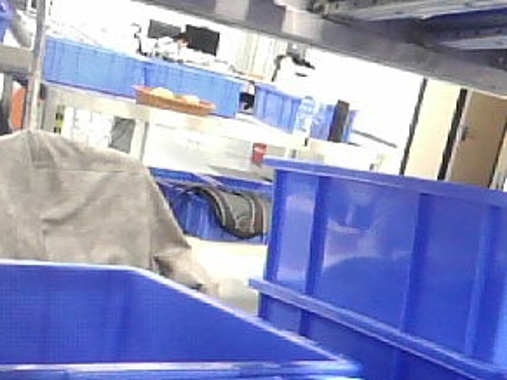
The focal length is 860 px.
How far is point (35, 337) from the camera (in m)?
0.906
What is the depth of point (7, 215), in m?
1.783
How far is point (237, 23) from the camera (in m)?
0.945
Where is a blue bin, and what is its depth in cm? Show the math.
Position in the image: (499, 278)
Opposite edges: (479, 359), (503, 193)
Apparent size = √((503 - 479)² + (359 - 193)²) = 168 px
Actual size ≈ 15.1 cm
Distance from the camera = focal length × actual size / apparent size = 860 × 15.1 / 168 = 77.3 cm
